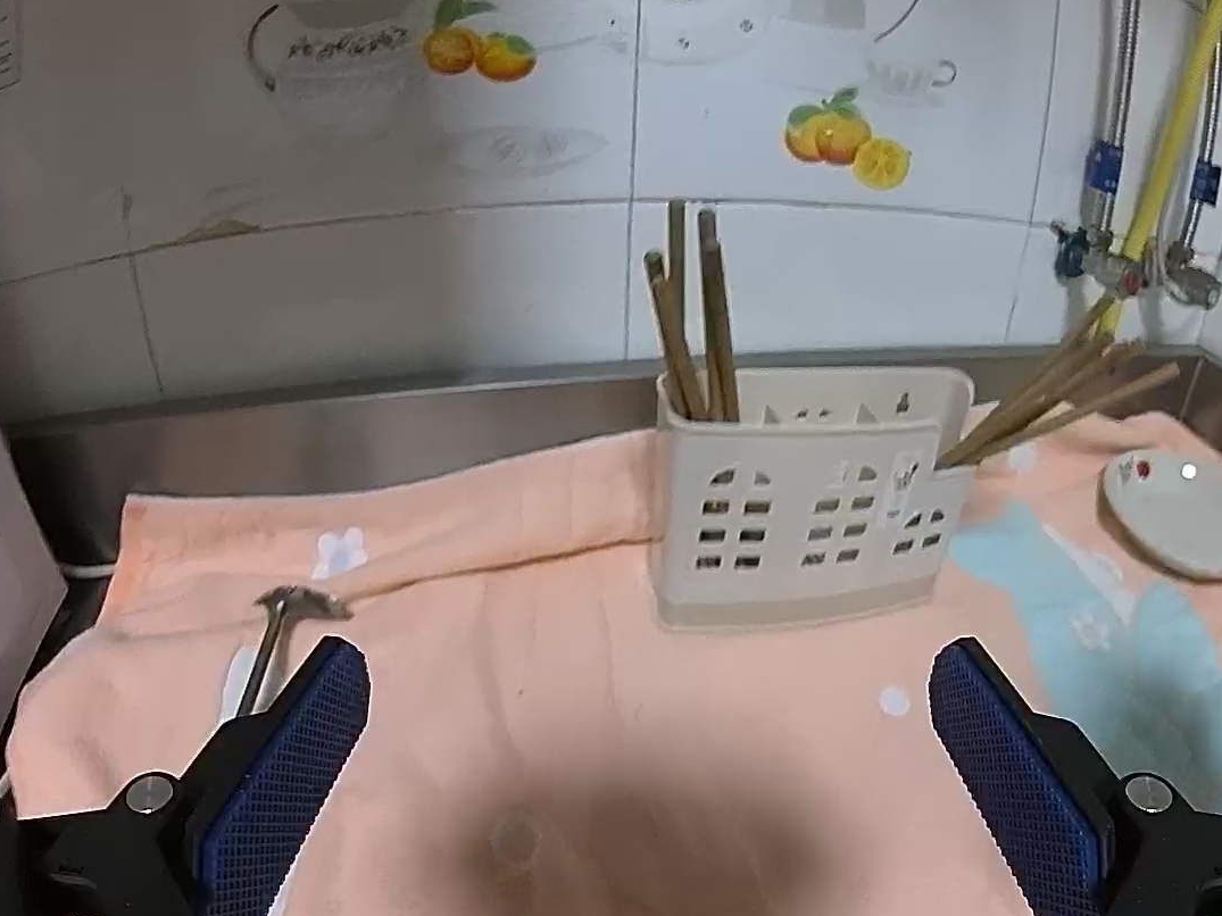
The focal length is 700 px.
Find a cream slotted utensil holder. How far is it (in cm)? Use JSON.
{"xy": [808, 498], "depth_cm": 36.8}
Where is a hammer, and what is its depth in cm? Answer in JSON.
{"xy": [274, 651], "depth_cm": 34.7}
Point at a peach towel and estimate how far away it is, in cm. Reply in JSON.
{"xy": [643, 793], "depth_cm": 31.0}
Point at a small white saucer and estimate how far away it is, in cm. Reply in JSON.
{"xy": [1189, 515], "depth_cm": 50.2}
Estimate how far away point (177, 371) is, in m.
0.393
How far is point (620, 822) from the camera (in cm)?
29.6
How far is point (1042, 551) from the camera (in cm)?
48.6
